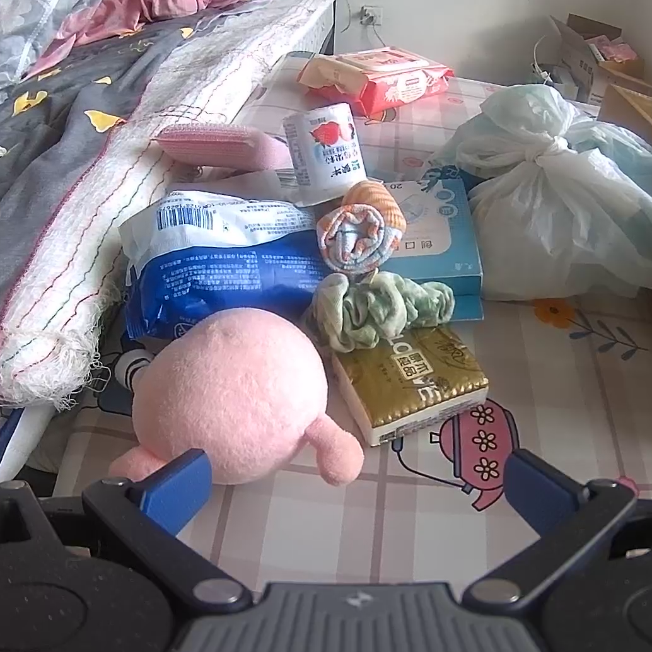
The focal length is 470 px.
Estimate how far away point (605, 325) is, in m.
0.325
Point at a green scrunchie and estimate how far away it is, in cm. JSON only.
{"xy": [379, 309], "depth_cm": 23.5}
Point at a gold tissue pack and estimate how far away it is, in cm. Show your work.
Position in the image: (410, 381)
Edge pixels: (346, 401), (473, 354)
Span in pixels = √((473 - 346)² + (401 - 354)²) = 135 px
Physical span ≈ 7.6 cm
Distance = focal length × physical span / span in pixels = 470 × 7.6 / 135 = 26.5 cm
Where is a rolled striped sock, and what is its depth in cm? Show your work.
Position in the image: (360, 233)
Edge pixels: (338, 207), (388, 259)
Span in pixels = √((388 - 338)² + (259 - 207)²) = 72 px
Physical span ≈ 4.2 cm
Distance = focal length × physical span / span in pixels = 470 × 4.2 / 72 = 27.4 cm
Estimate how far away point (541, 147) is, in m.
0.309
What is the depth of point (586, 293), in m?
0.318
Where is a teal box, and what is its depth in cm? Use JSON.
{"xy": [439, 239], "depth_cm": 32.1}
